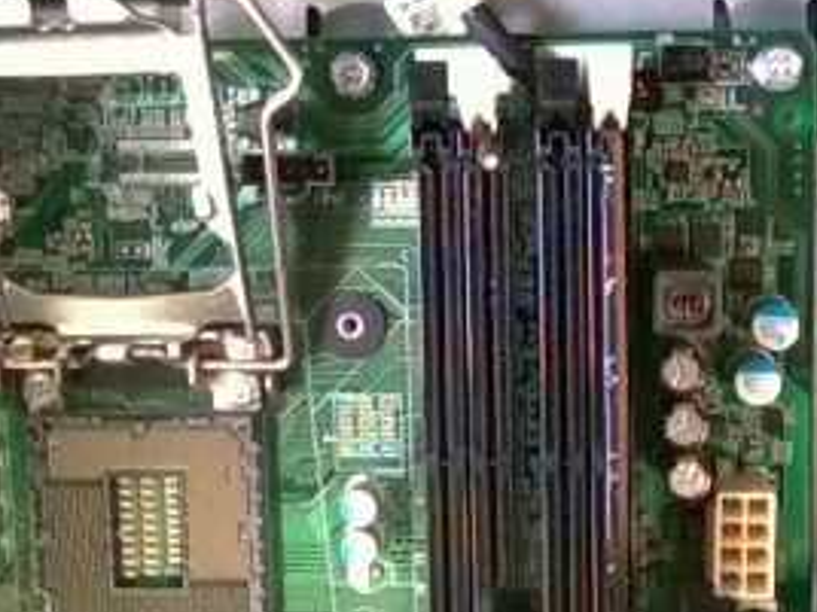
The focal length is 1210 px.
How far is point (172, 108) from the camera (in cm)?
20.9
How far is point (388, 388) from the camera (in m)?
0.213
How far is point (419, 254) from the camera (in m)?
0.210
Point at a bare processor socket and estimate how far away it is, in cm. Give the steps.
Location: (138, 525)
Edges: (45, 533), (261, 529)
Size in pixels = √((261 - 45)² + (533 - 529)²) = 216 px
Real size ≈ 4.0 cm
Depth = focal length × real size / size in pixels = 1210 × 4.0 / 216 = 22.4 cm
